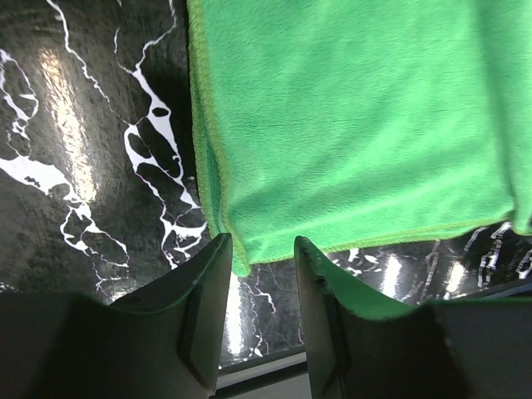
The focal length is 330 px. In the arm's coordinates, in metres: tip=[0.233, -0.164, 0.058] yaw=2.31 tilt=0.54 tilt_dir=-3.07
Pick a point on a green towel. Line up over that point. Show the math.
Green towel: at (359, 124)
Spot straight below the gripper: (239, 207)
Gap right in the picture ≈ 0.073 m
Gap up in the picture ≈ 0.042 m
Picture right, in the arm's axes = (cos(yaw), sin(yaw)) = (cos(2.31), sin(2.31)) = (-0.674, 0.739)
Picture up, in the arm's axes = (-sin(yaw), cos(yaw)) = (-0.739, -0.674)
Move = gap right * picture right + gap up * picture up = 0.073 * (-0.674, 0.739) + 0.042 * (-0.739, -0.674) = (-0.080, 0.026) m
Goal = tip + move = (0.233, -0.164) + (-0.080, 0.026) = (0.153, -0.138) m
Distance to move = sqrt((-0.080)^2 + 0.026^2) = 0.084 m
Lined up before the move (within 0.02 m)? 0.084 >= 0.02, so no
